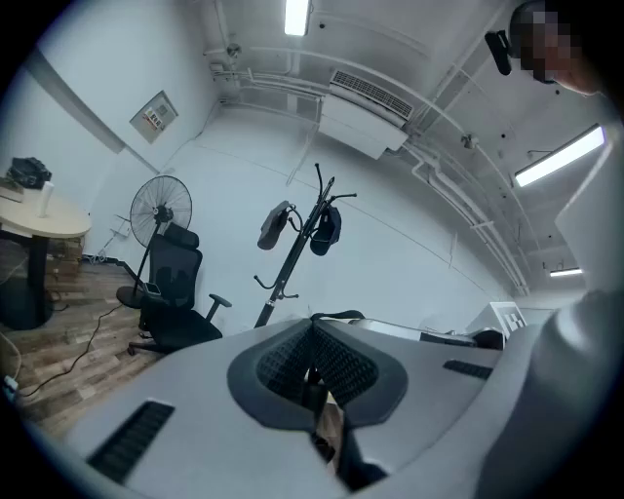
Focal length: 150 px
the point at (215, 316) vs the rack at pixel (292, 262), which is further away
Format: JSON
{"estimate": "point at (215, 316)"}
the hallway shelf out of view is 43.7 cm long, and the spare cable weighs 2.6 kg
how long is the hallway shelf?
the hallway shelf is 43.7 cm long.
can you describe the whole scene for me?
it's a fisheye view of a white-walled room with exposed pipes and bright strip lights on the ceiling. a black coat stand with two caps on it is in the middle, with a black office chair, a standing fan and a round table to the left. a big grey surface with a dark textured piece fills the bottom, and part of a person's head shows at the top right.
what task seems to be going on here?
not clear, maybe handling the hanging caps
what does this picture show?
a wide fisheye shot of an office-like room with a coat stand holding caps, a black chair and a fan, seen over a grey gripper-like device.
